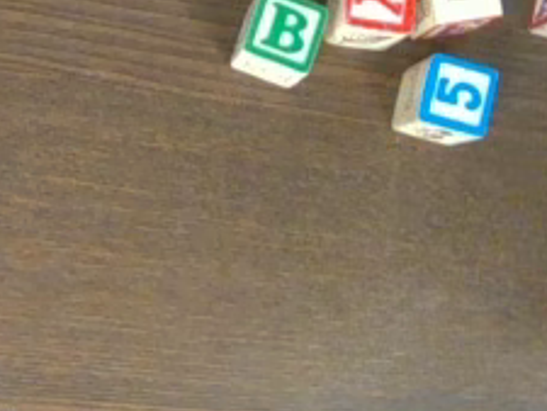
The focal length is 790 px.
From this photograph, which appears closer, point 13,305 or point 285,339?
point 13,305

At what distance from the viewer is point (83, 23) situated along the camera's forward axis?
342 mm

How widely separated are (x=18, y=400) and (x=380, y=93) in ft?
0.69

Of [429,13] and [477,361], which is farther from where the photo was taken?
[477,361]

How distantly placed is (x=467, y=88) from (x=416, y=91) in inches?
0.80

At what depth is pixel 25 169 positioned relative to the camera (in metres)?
0.33

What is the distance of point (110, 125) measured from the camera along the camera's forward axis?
1.126ft

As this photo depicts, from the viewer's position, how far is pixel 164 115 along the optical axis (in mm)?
348

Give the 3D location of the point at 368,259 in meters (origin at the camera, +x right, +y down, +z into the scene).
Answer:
(0.041, 0.024, 0.365)

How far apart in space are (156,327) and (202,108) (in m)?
0.10

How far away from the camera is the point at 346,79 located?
0.37 m

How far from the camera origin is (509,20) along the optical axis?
0.38 m

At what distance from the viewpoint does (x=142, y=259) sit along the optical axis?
34.4 cm

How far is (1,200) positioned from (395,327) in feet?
0.60

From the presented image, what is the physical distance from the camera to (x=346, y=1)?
13.21 inches

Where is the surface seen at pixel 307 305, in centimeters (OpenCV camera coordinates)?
(1.4, 4.4, 35.9)

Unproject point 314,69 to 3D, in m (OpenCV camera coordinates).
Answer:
(0.018, -0.061, 0.363)

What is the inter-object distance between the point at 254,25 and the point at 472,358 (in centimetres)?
17.9

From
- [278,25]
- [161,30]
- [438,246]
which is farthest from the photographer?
[438,246]

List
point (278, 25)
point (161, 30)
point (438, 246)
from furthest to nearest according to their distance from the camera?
point (438, 246) → point (161, 30) → point (278, 25)

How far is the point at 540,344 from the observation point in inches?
15.00

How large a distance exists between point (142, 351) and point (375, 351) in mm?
105

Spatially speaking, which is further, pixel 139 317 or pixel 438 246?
pixel 438 246
